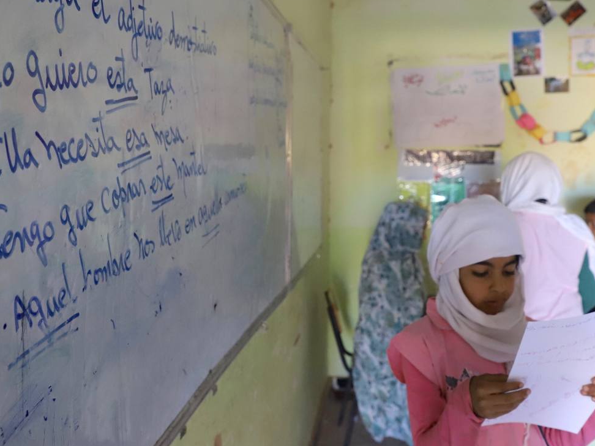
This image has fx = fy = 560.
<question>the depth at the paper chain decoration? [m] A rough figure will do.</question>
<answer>2.6m.</answer>
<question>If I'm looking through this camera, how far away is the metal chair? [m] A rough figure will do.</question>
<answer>2.8m.</answer>
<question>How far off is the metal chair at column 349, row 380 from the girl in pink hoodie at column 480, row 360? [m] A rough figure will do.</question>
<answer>1.7m.</answer>
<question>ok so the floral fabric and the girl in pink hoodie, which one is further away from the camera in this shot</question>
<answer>The floral fabric.</answer>
